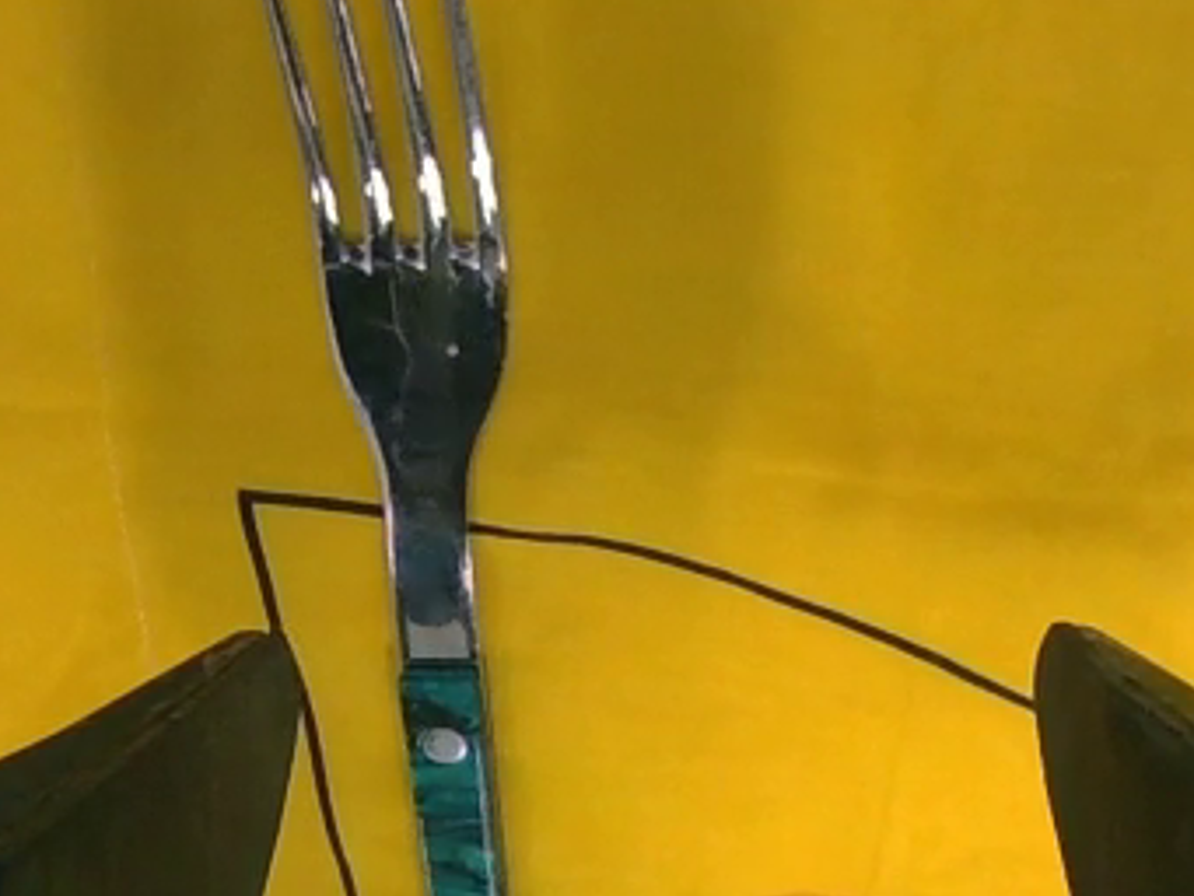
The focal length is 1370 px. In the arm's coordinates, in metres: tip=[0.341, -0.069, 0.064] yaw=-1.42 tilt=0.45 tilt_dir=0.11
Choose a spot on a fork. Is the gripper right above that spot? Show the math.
Fork: pixel (411, 393)
Spot straight below the gripper: (658, 491)
Offset right in the image ≈ -0.033 m
Offset up in the image ≈ 0.016 m
Image right, in the arm's axes = (cos(yaw), sin(yaw)) = (cos(-1.42), sin(-1.42)) = (0.150, -0.989)
Image up, in the arm's axes = (-sin(yaw), cos(yaw)) = (0.989, 0.150)
Move = offset right × image right + offset up × image up = -0.033 × (0.150, -0.989) + 0.016 × (0.989, 0.150) = (0.011, 0.035) m
Target = tip + move = (0.341, -0.069) + (0.011, 0.035) = (0.352, -0.034) m
Distance to move = √(0.011² + 0.035²) = 0.037 m
Lined up (within 0.02 m)? 0.037 ≥ 0.02, so no
